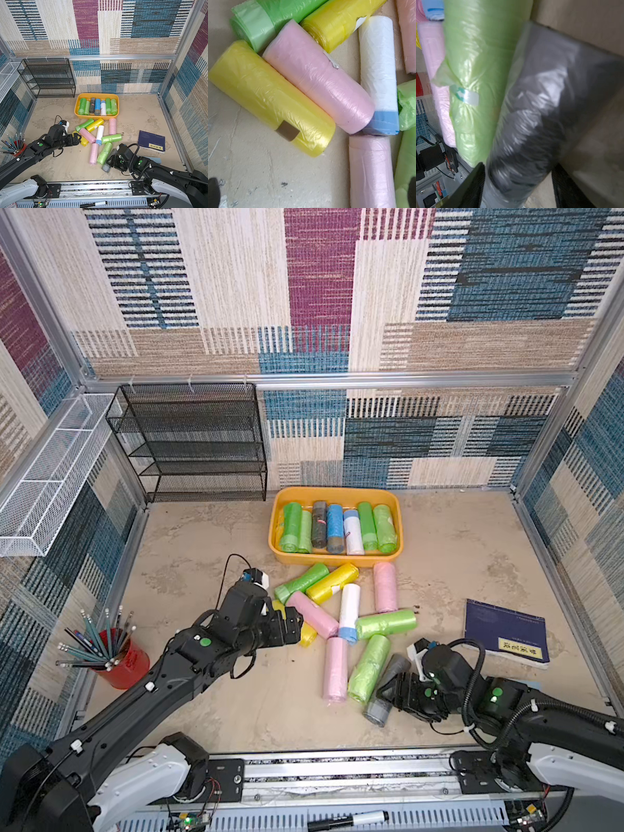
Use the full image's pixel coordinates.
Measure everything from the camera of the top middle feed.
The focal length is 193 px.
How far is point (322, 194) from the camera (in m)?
0.22
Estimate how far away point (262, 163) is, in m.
0.20
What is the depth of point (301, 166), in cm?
21.6
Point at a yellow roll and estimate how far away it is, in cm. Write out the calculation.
Location: (271, 99)
Edge pixels: (221, 55), (325, 147)
Span in the image = √((325 − 221)² + (147 − 55)²) = 139 px
True span ≈ 12.6 cm
Distance from the camera = focal length × true span ÷ span in the image = 193 × 12.6 ÷ 139 = 17.5 cm
